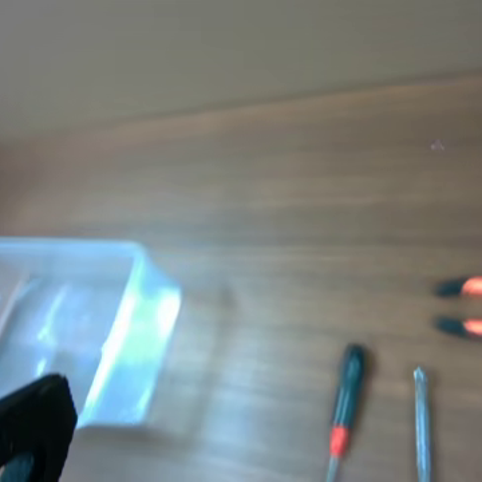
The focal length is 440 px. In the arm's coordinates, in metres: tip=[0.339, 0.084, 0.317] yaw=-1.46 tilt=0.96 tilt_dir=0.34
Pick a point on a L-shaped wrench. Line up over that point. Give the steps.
L-shaped wrench: pixel (421, 426)
Where the gripper would land: (401, 455)
Gap right in the picture ≈ 0.020 m
Gap up in the picture ≈ 0.022 m
Picture right, in the arm's axes = (cos(yaw), sin(yaw)) = (cos(-1.46), sin(-1.46)) = (0.111, -0.994)
Picture up, in the arm's axes = (-sin(yaw), cos(yaw)) = (0.994, 0.111)
Move = gap right · picture right + gap up · picture up = 0.020 · (0.111, -0.994) + 0.022 · (0.994, 0.111) = (0.024, -0.017) m
Target = tip + move = (0.339, 0.084) + (0.024, -0.017) = (0.363, 0.067) m
Length of the move = √(0.024² + (-0.017)²) = 0.029 m
Lined up already (within 0.02 m)? 0.029 ≥ 0.02, so no
